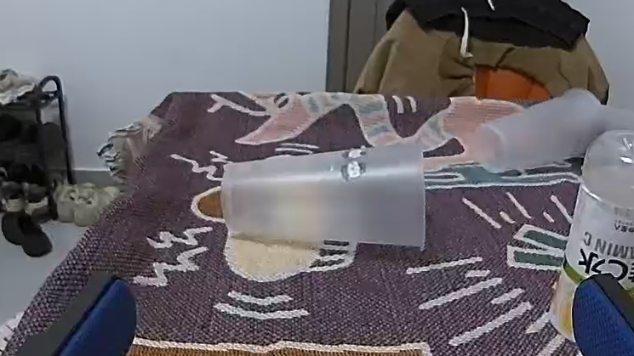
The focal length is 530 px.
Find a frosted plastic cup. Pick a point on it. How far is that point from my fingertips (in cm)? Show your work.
Where the fingertips would meet: at (350, 260), depth ≈ 13.1 cm
Frosted plastic cup: at (362, 194), depth ≈ 37.5 cm
Forward = object depth - fingertip depth = 37.5 - 13.1 = 24.4 cm
Right of the fingertips ≈ 0.9 cm
Down from the fingertips ≈ 1.6 cm
Distance = sqrt(forward^2 + right^2 + down^2) = sqrt(24.4^2 + 0.9^2 + 1.6^2) = 24.5 cm
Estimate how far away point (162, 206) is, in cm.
40.7
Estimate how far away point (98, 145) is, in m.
1.89
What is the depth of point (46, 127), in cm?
172.0
